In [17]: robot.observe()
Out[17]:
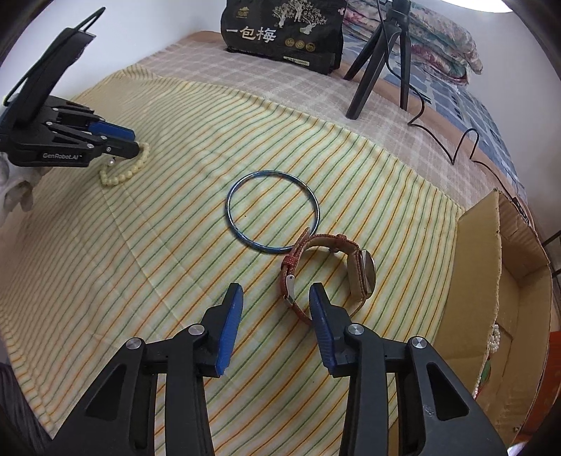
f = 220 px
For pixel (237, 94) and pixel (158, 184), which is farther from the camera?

pixel (237, 94)

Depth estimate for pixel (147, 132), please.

0.185 meters

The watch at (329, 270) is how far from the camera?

0.139 meters

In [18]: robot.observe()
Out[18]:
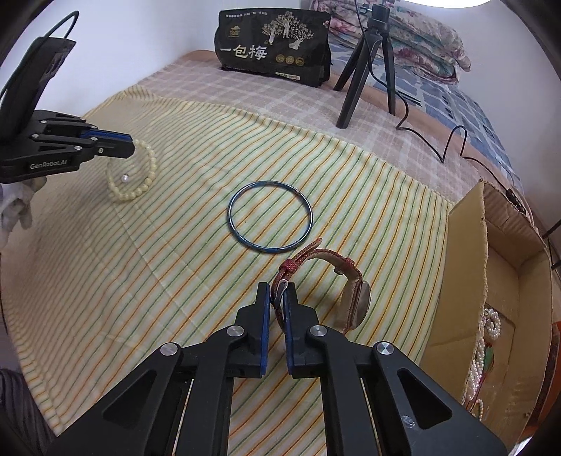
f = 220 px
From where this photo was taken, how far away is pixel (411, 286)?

0.145 meters

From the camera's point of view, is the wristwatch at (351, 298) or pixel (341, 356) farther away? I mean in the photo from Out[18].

the wristwatch at (351, 298)

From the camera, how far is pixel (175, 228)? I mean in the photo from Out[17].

0.143 meters

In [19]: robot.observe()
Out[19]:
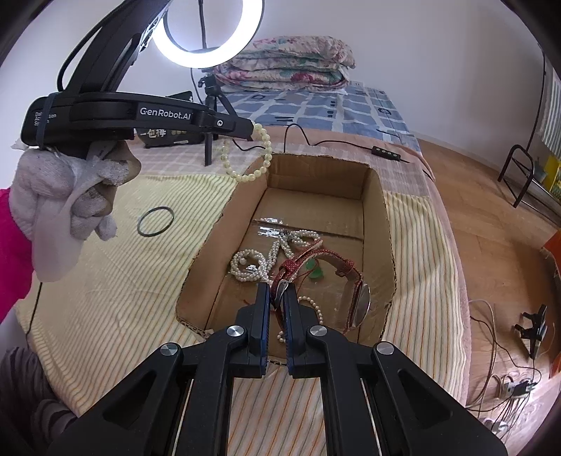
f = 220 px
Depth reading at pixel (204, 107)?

0.111 meters

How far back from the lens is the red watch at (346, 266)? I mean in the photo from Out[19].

0.127 meters

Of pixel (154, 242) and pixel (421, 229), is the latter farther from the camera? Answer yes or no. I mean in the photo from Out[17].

yes

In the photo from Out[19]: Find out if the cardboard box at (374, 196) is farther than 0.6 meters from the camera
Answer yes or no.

no

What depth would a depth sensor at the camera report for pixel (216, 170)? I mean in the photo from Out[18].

0.196 meters

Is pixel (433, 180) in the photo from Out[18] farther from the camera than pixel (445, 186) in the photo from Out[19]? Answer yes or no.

no

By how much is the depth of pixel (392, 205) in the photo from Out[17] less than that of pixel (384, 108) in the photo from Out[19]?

0.604 meters

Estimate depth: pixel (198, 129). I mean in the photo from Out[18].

0.228 meters

